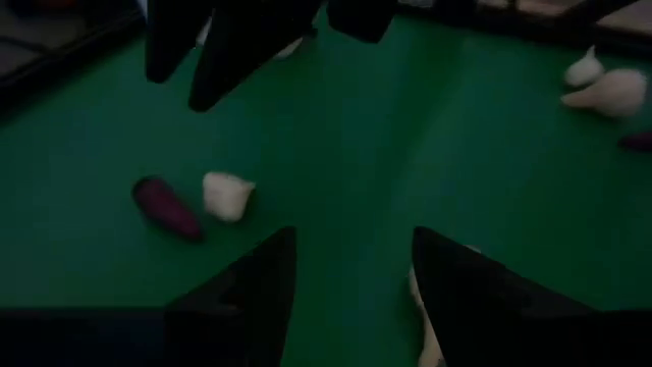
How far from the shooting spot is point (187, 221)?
0.699 feet

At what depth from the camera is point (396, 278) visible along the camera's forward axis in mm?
212

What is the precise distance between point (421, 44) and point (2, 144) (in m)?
0.450

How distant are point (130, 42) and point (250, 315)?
0.430 meters

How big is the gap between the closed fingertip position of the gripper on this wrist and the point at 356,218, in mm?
132

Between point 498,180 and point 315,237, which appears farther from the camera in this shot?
point 498,180

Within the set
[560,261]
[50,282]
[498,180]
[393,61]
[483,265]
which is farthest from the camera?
[393,61]

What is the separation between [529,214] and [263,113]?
24.3 cm

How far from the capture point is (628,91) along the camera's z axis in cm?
32.6

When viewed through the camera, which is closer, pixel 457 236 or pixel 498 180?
pixel 457 236

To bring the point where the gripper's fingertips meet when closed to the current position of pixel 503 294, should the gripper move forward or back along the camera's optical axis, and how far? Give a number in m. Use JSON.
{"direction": "back", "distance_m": 0.046}

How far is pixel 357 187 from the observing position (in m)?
0.261

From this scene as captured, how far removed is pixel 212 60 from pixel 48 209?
0.164 m

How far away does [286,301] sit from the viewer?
89 mm

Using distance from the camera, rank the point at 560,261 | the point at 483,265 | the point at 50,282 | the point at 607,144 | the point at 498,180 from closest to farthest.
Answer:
the point at 483,265, the point at 50,282, the point at 560,261, the point at 498,180, the point at 607,144

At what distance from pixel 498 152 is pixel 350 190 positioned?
5.89 inches

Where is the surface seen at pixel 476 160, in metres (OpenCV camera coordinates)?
(0.131, -0.023, 0.292)

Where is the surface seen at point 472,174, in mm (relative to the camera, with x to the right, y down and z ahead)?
(122, -10, 280)

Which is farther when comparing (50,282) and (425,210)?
(425,210)

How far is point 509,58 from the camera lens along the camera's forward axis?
431 mm

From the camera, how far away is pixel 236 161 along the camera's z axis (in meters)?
0.269

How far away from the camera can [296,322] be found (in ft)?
0.622

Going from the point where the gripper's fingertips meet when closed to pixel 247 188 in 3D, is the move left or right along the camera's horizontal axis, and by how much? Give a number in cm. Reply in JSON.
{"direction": "left", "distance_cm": 6.4}

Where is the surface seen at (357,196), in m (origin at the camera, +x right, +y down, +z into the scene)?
(0.022, 0.008, 0.255)

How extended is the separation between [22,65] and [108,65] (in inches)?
2.66

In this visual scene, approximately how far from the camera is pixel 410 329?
0.192 metres

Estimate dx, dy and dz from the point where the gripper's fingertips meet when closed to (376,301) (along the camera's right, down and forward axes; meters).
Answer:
(0.019, 0.051, 0.092)
